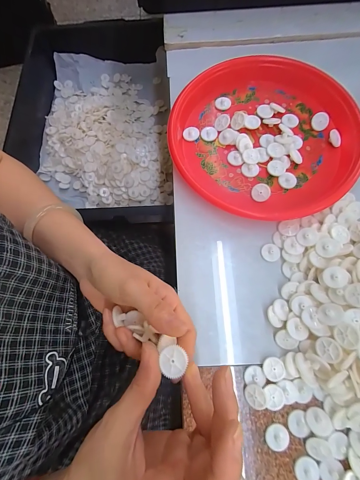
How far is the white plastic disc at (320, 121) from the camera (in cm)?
31.2
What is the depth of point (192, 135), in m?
0.32
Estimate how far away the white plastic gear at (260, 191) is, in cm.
28.5
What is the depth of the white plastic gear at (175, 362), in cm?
17.1
